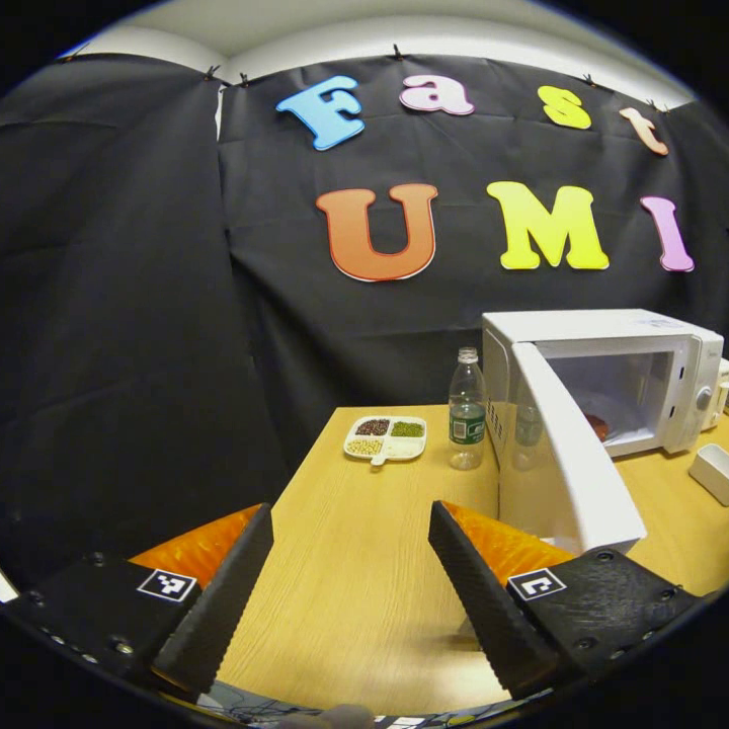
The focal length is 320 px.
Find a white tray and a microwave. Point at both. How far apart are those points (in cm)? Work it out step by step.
White tray: at (399, 449), depth ≈ 54.8 cm
Microwave: at (620, 366), depth ≈ 46.6 cm
Difference across the image ≈ 45.3 cm
Depth difference = 54.8 − 46.6 = 8.2 cm
Distance = √(difference across the image² + depth difference²) = √(45.3² + 8.2²) = 46.0 cm
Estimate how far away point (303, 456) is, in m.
0.873
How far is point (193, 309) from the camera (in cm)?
64.9
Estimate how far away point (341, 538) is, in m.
0.362
